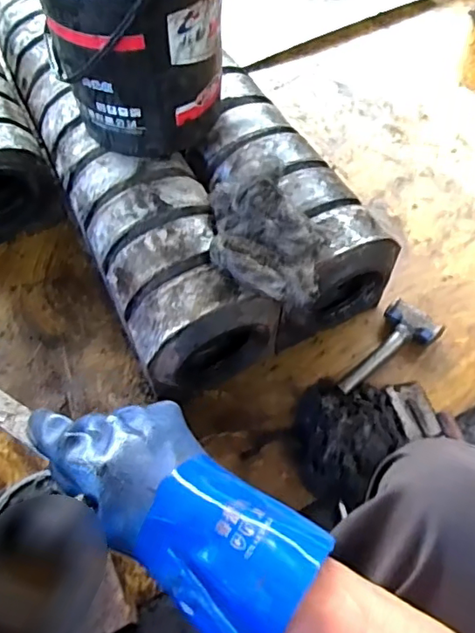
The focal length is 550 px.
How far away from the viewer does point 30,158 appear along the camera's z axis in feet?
3.272

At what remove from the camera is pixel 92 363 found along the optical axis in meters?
1.006

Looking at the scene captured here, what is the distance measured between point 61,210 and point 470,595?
3.363 ft

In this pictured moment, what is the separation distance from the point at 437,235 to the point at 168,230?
61.2cm

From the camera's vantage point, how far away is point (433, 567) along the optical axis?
0.404 metres

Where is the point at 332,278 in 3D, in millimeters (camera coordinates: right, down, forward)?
(143, -59, 840)

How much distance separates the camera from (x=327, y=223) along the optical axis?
852mm

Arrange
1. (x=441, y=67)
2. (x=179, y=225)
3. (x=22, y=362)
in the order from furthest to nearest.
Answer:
1. (x=441, y=67)
2. (x=22, y=362)
3. (x=179, y=225)

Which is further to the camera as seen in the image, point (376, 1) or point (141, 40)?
point (376, 1)

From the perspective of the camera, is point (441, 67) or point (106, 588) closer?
point (106, 588)

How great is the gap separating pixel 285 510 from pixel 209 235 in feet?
1.685

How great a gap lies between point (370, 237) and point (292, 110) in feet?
2.119

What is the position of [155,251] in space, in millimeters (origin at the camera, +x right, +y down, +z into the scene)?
(-126, -101, 835)

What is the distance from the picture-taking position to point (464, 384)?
3.280 feet

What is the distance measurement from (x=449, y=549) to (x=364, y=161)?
102.5cm

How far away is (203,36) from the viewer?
0.769 m

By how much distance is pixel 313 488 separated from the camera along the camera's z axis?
87.6 centimetres

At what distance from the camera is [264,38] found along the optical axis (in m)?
1.479

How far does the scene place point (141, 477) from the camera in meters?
0.389

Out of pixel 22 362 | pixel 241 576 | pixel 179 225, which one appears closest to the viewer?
pixel 241 576

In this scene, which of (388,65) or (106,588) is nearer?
(106,588)

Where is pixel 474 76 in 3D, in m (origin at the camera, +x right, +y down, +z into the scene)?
(0.647, -0.655, 1.454)

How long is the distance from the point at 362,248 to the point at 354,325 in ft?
0.815
